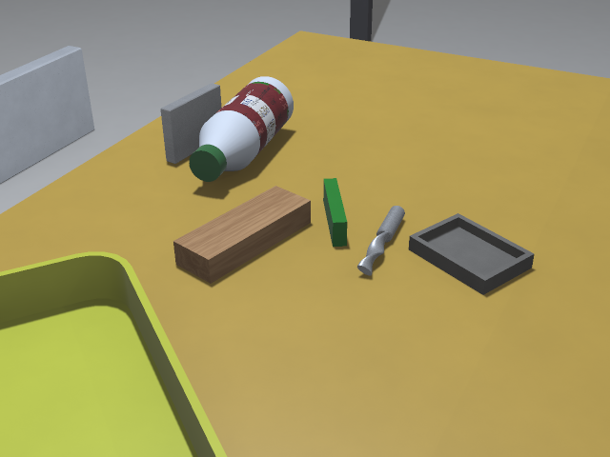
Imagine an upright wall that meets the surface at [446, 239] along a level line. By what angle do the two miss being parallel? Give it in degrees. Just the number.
90
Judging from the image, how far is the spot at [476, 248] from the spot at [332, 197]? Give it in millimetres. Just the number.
122
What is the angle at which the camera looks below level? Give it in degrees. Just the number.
32
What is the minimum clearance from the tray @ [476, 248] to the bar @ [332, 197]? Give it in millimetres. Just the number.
48
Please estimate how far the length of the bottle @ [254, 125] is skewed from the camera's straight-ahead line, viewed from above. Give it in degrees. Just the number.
20
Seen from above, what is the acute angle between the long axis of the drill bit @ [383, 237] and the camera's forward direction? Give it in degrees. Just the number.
22
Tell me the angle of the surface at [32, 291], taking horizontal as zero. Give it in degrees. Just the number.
90
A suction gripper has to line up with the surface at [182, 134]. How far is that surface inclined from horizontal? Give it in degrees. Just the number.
90
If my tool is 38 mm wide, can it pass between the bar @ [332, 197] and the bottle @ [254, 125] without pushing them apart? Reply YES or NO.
YES
